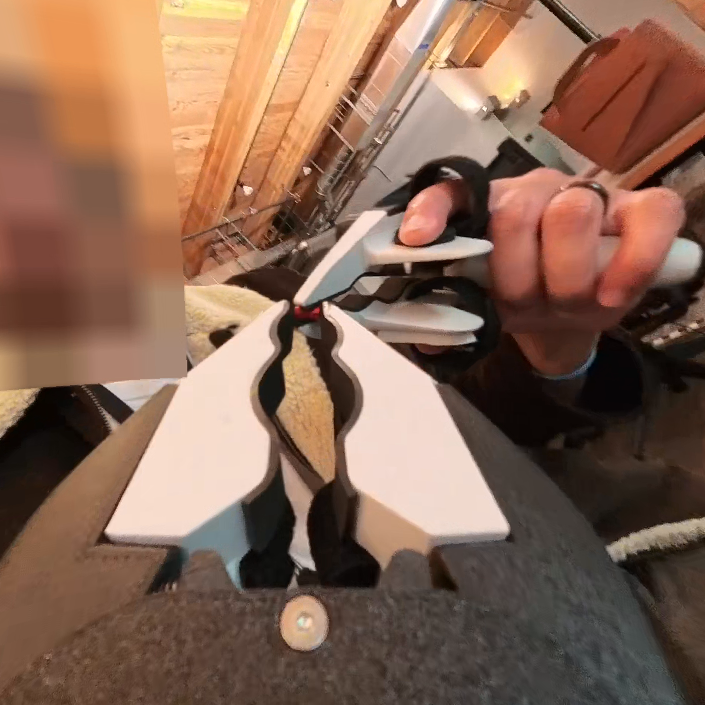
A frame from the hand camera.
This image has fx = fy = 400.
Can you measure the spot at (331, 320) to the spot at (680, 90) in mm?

1543mm

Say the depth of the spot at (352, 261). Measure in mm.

160mm

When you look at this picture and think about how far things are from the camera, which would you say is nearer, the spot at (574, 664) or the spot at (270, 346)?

The spot at (574, 664)

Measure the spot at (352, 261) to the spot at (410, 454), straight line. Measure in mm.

99mm

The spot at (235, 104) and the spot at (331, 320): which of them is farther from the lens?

The spot at (235, 104)

